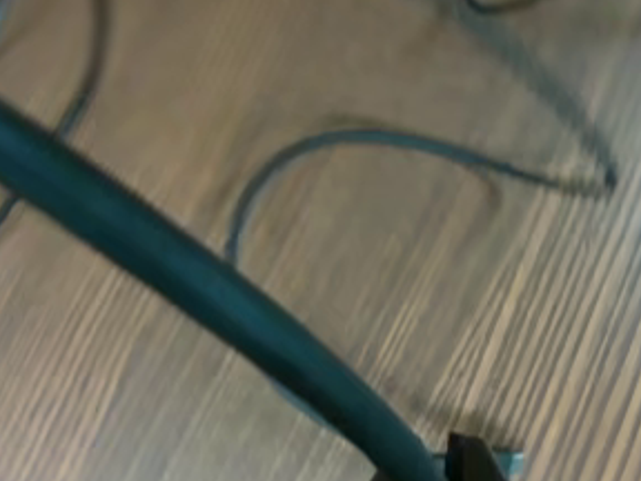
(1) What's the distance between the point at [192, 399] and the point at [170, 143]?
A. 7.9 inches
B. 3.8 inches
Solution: B. 3.8 inches
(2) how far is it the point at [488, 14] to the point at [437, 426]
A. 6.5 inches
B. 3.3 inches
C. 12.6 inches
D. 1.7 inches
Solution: A. 6.5 inches
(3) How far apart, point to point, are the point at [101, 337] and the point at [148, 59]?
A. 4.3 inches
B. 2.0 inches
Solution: A. 4.3 inches
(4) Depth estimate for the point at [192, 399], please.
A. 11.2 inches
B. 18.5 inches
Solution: A. 11.2 inches
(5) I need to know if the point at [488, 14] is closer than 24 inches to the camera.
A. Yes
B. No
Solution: A. Yes
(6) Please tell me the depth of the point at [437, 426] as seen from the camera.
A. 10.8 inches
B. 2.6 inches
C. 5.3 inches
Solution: A. 10.8 inches
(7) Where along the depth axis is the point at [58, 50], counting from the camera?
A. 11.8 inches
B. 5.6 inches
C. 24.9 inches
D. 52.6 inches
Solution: A. 11.8 inches
